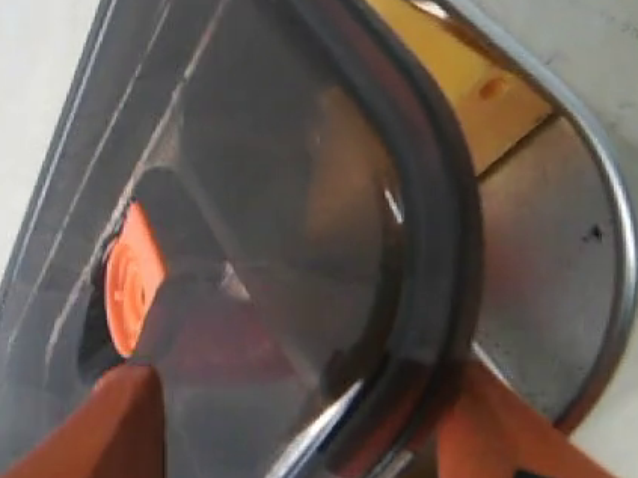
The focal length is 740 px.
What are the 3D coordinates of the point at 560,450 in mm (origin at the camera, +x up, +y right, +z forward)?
(-25, 28, 90)

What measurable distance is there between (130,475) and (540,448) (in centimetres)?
5.2

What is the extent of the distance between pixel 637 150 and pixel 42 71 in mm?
342

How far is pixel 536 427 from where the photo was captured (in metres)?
0.095

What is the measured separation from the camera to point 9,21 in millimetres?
459

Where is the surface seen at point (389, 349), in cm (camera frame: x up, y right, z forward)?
(-1.5, 1.0, 10.3)

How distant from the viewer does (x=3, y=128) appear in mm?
456

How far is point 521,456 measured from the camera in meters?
0.088

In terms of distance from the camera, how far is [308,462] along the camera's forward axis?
110mm

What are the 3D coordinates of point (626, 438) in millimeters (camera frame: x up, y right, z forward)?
(-46, 71, 177)

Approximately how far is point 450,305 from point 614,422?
0.100 metres

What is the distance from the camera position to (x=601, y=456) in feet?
0.593

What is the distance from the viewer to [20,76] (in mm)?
441

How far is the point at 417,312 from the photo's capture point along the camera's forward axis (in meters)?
0.102

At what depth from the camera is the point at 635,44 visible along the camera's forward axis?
0.581 feet
